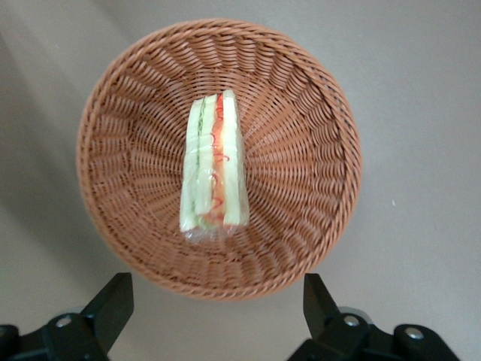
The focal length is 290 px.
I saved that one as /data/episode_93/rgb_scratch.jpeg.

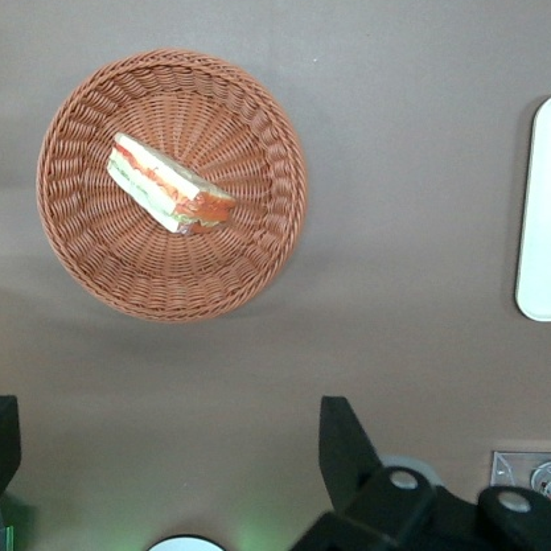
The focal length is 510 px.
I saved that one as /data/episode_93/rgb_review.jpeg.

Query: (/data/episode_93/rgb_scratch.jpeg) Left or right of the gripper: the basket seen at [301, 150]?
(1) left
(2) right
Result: (2) right
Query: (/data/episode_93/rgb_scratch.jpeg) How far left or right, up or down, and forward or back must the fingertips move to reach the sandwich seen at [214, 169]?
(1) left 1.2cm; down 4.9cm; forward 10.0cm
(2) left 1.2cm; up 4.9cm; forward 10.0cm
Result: (2) left 1.2cm; up 4.9cm; forward 10.0cm
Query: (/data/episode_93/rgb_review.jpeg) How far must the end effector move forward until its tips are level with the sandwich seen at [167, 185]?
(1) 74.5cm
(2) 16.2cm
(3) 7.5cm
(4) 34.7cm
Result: (4) 34.7cm
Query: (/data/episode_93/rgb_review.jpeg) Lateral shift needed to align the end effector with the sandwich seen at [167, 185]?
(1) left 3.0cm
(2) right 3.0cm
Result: (1) left 3.0cm
